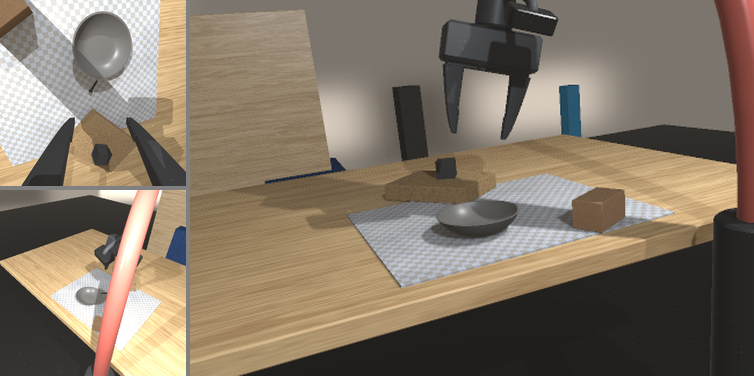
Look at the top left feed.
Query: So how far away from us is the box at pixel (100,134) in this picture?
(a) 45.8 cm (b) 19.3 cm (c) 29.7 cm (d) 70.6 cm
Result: (c) 29.7 cm
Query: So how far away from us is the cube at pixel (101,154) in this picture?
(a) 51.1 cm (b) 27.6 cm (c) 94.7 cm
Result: (b) 27.6 cm
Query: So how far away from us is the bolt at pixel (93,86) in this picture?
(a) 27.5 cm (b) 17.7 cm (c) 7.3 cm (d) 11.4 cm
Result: (a) 27.5 cm
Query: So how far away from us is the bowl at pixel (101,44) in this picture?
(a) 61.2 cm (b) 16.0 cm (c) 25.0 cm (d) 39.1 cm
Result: (c) 25.0 cm
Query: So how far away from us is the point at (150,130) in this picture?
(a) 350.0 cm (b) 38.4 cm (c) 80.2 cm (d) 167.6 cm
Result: (b) 38.4 cm
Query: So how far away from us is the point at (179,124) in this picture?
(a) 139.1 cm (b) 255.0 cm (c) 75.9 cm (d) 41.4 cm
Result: (d) 41.4 cm
